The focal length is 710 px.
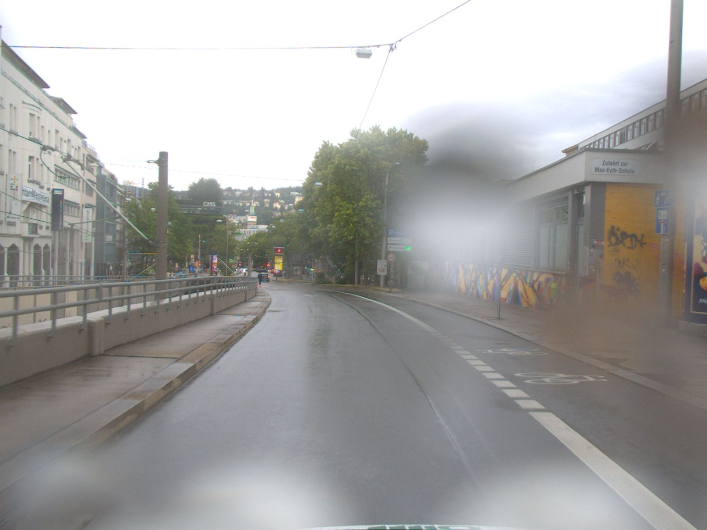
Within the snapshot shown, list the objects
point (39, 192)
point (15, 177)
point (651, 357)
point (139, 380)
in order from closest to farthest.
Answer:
point (139, 380)
point (651, 357)
point (15, 177)
point (39, 192)

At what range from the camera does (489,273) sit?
120ft

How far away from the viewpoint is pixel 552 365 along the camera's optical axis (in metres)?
11.2

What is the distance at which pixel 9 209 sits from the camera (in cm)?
5606

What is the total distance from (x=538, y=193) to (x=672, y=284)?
6.71m

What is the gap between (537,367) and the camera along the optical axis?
1087cm

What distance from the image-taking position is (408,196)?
2236 inches

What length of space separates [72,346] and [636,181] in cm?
1593

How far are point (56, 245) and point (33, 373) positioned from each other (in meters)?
74.1

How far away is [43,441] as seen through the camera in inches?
224

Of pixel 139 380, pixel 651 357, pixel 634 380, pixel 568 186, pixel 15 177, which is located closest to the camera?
pixel 139 380

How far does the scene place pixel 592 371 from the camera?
10428 millimetres

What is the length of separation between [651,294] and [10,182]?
50.5 meters

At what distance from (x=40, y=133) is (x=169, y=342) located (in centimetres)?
5633

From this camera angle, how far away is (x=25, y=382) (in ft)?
27.0

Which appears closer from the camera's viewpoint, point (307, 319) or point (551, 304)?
point (307, 319)

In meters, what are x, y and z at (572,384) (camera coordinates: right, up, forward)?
(2.93, -1.52, 9.40)

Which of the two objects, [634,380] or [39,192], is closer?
[634,380]

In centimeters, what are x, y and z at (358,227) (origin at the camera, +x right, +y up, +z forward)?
(38, 283, 5651)

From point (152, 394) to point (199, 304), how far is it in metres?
10.2

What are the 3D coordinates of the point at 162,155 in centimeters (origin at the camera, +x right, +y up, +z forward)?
(-422, 231, 1599)

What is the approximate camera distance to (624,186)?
65.4 ft

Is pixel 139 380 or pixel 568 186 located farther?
pixel 568 186
